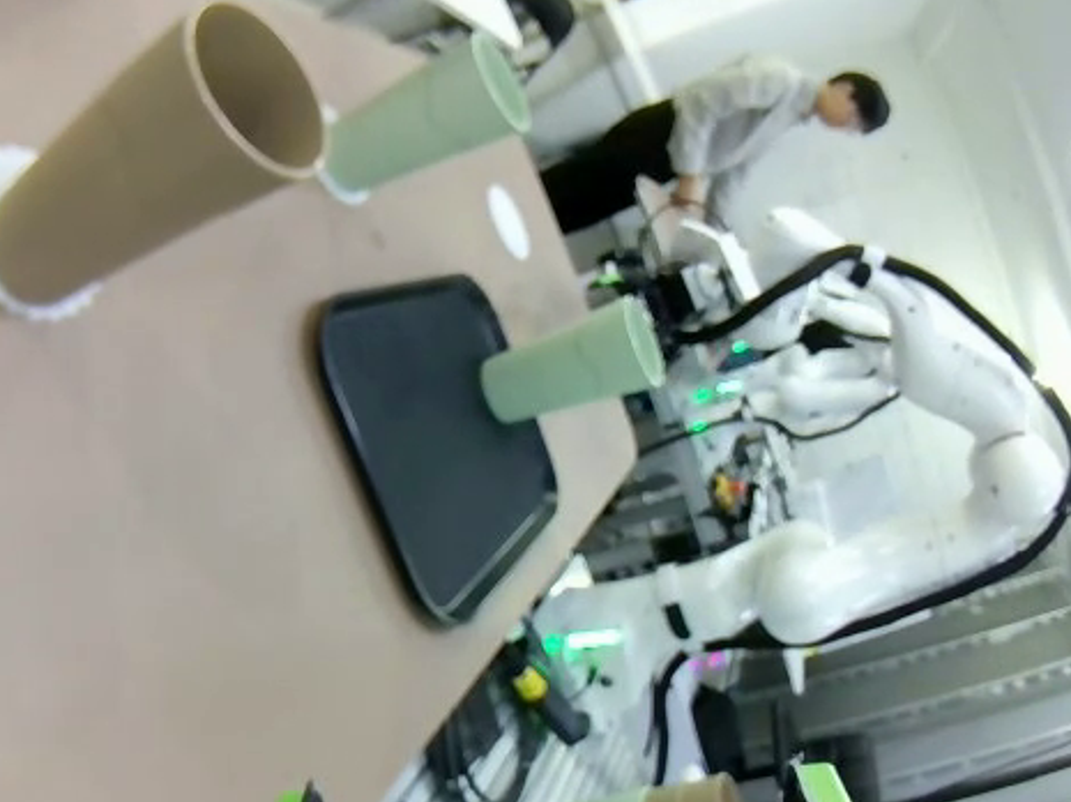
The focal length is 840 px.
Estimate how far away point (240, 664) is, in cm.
43.4
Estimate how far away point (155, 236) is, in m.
0.326
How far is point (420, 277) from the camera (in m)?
0.749
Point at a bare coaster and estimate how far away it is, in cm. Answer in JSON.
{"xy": [512, 220], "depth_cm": 103.0}
